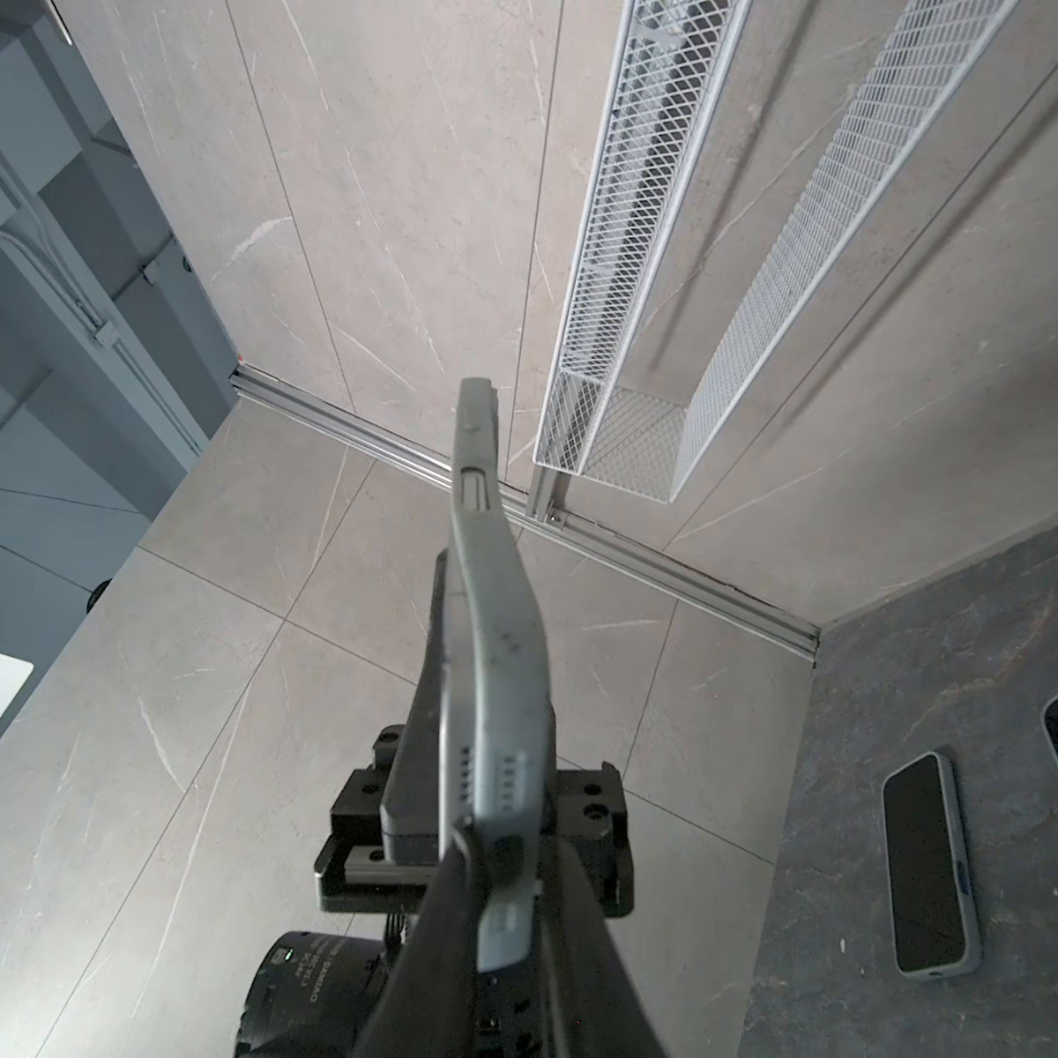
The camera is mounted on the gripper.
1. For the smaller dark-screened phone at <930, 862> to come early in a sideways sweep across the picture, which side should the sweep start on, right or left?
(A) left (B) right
B
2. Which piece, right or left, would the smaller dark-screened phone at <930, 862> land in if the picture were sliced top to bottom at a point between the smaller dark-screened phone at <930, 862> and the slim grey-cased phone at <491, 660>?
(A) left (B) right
B
